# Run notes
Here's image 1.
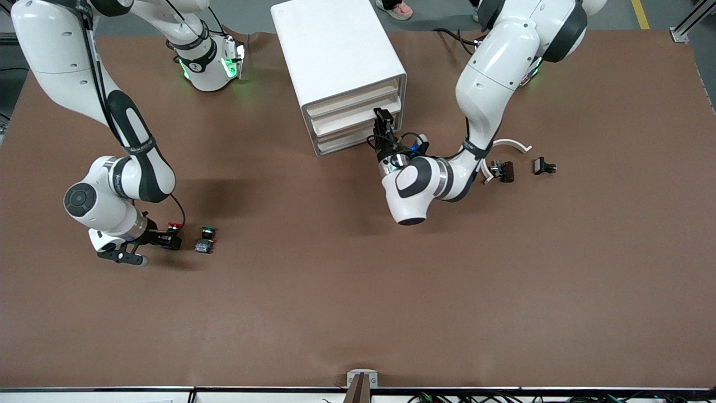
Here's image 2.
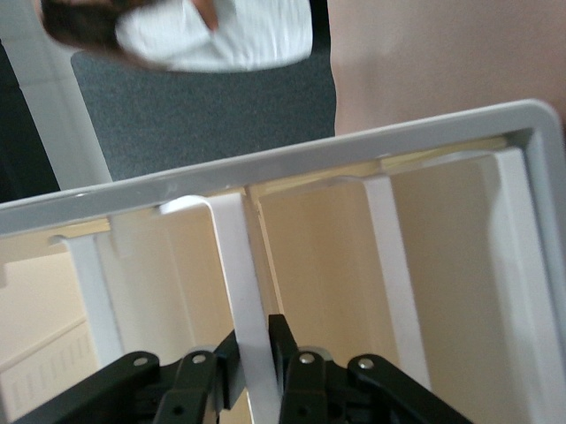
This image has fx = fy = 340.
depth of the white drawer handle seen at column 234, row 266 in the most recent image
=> approx. 13.2 centimeters
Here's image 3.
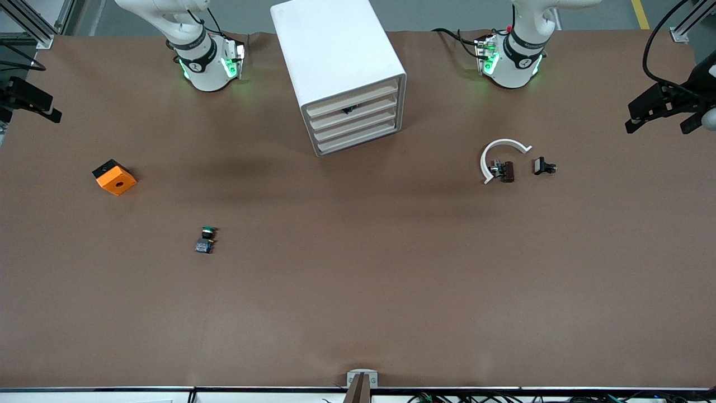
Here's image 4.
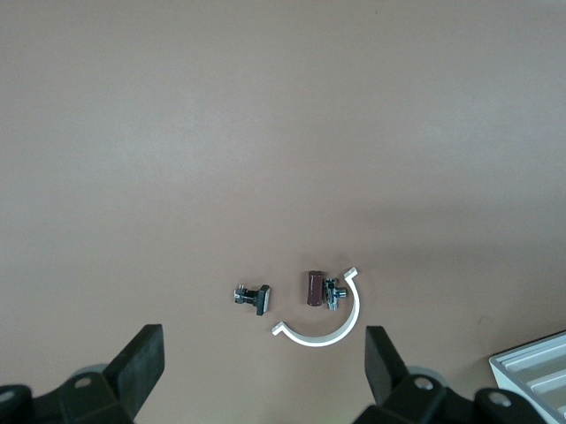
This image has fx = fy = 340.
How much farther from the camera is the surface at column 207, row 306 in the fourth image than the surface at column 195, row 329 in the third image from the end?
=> 50.6 centimeters
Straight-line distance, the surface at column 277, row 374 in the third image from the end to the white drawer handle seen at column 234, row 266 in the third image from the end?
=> approx. 4.4 centimeters
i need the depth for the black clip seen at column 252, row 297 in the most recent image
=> approx. 65.0 centimeters
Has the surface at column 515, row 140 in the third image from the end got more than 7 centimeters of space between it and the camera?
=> yep
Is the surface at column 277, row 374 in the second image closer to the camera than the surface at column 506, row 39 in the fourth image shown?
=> yep
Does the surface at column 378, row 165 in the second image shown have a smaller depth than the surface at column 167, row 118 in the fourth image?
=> yep
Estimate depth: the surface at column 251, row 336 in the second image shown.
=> approx. 13.1 centimeters
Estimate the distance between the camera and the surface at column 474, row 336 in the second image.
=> approx. 20.0 centimeters
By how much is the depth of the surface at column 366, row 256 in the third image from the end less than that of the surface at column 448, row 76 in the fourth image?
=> 44.8 centimeters
